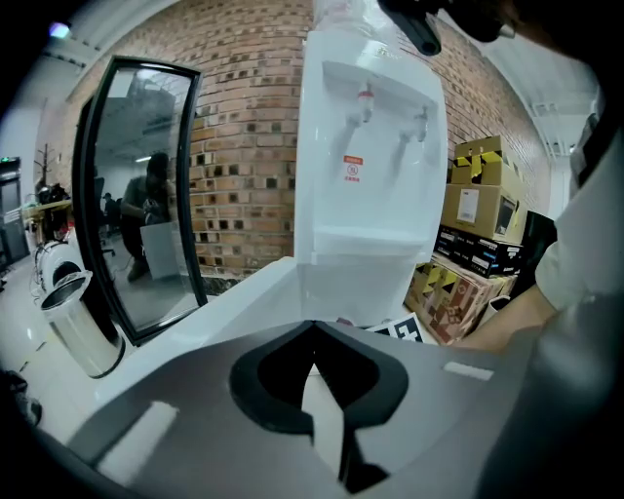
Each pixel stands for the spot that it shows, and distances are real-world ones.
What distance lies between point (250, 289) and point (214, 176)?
0.627m

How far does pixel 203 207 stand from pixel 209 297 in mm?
476

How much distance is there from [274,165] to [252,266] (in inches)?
18.75

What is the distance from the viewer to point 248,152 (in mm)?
520

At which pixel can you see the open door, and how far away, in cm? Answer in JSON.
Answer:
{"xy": [224, 312], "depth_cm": 12.3}

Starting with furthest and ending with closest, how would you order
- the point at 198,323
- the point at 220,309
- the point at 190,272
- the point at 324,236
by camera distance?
the point at 190,272, the point at 324,236, the point at 220,309, the point at 198,323

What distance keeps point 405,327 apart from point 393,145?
328mm

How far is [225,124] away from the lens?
18.26 inches

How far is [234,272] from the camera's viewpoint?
0.692 m

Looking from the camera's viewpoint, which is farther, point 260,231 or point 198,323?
point 260,231

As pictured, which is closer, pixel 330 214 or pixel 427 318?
pixel 330 214

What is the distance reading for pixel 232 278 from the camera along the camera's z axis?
27.30 inches

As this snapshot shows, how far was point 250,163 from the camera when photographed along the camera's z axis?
21.12 inches

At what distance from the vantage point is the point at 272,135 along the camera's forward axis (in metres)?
0.504

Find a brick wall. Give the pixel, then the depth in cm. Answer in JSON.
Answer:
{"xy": [244, 146], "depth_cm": 51.0}

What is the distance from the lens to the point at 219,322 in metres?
0.117

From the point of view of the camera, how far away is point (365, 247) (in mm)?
229

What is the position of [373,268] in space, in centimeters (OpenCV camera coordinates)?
(13.7, 4.4, 30.3)

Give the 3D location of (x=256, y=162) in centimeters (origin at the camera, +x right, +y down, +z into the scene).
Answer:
(-22.4, -35.7, 53.8)
